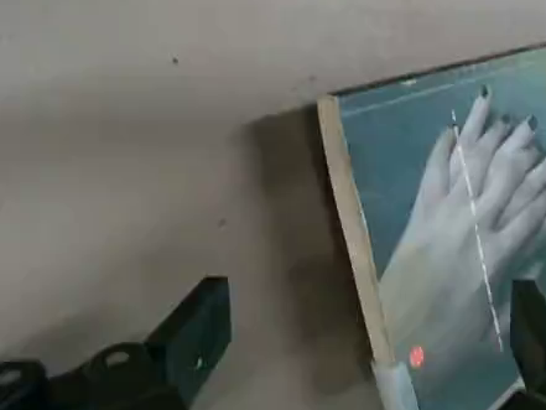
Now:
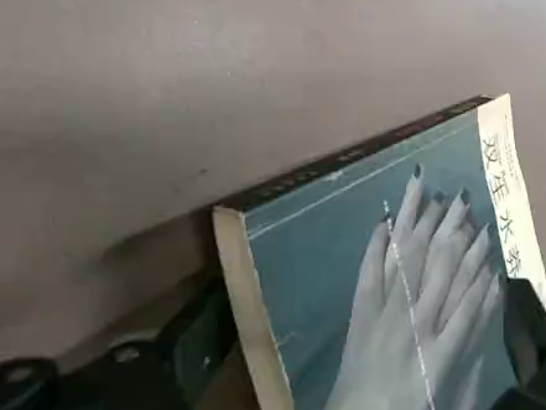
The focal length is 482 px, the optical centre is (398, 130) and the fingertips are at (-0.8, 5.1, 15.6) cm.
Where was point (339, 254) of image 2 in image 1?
[411, 144]
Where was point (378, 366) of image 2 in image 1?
[439, 240]
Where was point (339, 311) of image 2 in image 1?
[409, 187]
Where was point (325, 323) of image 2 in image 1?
[397, 193]
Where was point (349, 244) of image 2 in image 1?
[419, 139]
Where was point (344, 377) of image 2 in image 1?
[409, 239]
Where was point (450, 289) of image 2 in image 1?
[511, 197]
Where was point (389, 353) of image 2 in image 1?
[449, 233]
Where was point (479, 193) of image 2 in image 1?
out of view
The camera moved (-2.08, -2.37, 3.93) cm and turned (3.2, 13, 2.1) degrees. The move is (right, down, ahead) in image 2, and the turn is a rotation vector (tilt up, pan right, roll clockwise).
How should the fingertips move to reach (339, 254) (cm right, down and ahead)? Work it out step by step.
Match in image 1: (411, 144)
Lens distortion: small
With the camera's turn undone = (411, 144) rotated by (-3.2, -13, -2.1) degrees = (301, 173)
Shift in y = 173 - 254 = -81 px
Pixels from centre = 173 - 130 = 43 px
Depth = (focal length · move down - pixels from centre · move ahead) / shift = (482 · (-2.37) - 43 · 3.93) / (-81) = (-1142.34 - 168.99) / (-81) = -1311.33 / (-81) = 16.2 cm
Right of the camera = (x - centre x) · depth / focal length = (339 - 398) · 16.2 / 482 = -2.0 cm
Down from the camera = (y - centre y) · depth / focal length = (254 - 130) · 16.2 / 482 = 4.2 cm
From the fingertips = (right, down, depth) - fingertips = (-2.0, 4.2, 16.2) - (-0.8, 5.1, 15.6) = (-1.2, -0.9, 0.6) cm
If I closed now, would that point be between the fingertips? maybe
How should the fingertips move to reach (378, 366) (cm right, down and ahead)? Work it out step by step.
Match in image 1: (439, 240)
Lens distortion: small
With the camera's turn undone = (439, 240) rotated by (-3.2, -13, -2.1) degrees = (333, 270)
Shift in y = 270 - 366 = -96 px
Pixels from centre = 270 - 130 = 140 px
Depth = (focal length · move down - pixels from centre · move ahead) / shift = (482 · (-2.37) - 140 · 3.93) / (-96) = (-1142.34 - 550.2) / (-96) = -1692.54 / (-96) = 17.6 cm
Right of the camera = (x - centre x) · depth / focal length = (378 - 398) · 17.6 / 482 = -0.7 cm
Down from the camera = (y - centre y) · depth / focal length = (366 - 130) · 17.6 / 482 = 8.6 cm
From the fingertips = (right, down, depth) - fingertips = (-0.7, 8.6, 17.6) - (-0.8, 5.1, 15.6) = (0.1, 3.5, 2.0) cm
If I closed now, would that point be between the fingertips? no
